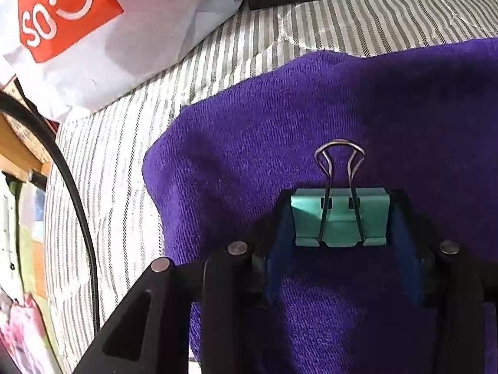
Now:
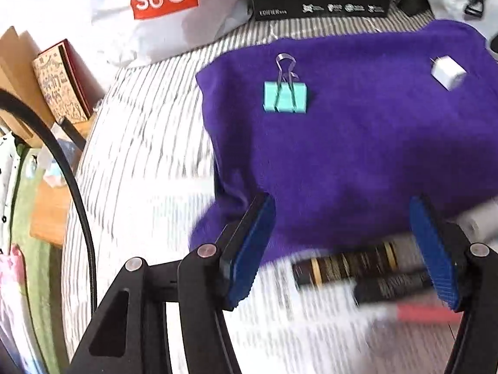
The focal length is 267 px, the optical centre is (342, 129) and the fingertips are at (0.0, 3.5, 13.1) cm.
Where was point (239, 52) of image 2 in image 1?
[220, 102]
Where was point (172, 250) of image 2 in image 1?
out of view
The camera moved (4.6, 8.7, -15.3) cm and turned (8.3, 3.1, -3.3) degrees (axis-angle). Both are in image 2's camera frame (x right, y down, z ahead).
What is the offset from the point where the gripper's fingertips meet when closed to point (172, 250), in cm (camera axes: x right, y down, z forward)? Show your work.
Same point in image 1: out of view, so can't triangulate
Depth ≈ 16.8 cm
Right of the camera ≈ -13.8 cm
Down from the camera ≈ 9.8 cm
From the fingertips = (right, down, depth) - fingertips = (-13.8, 9.8, 16.8) - (0.0, 3.5, 13.1) = (-13.8, 6.3, 3.7) cm
Between the fingers? no
